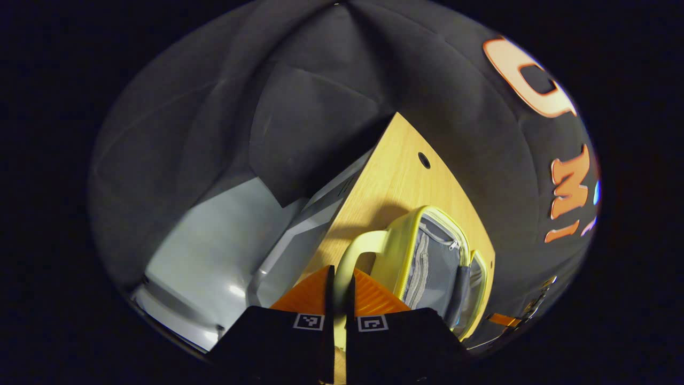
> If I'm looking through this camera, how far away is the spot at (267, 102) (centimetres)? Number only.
42.6
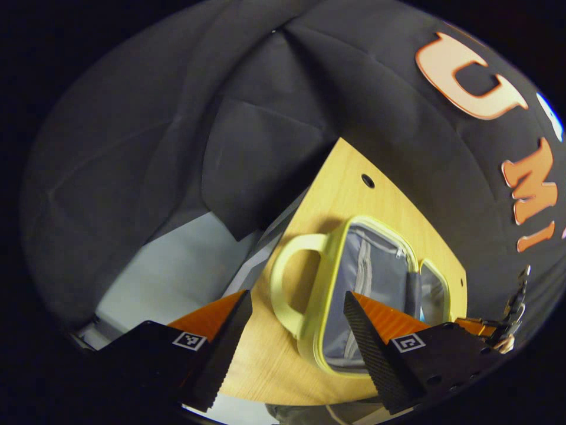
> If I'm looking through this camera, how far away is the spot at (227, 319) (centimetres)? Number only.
9.4
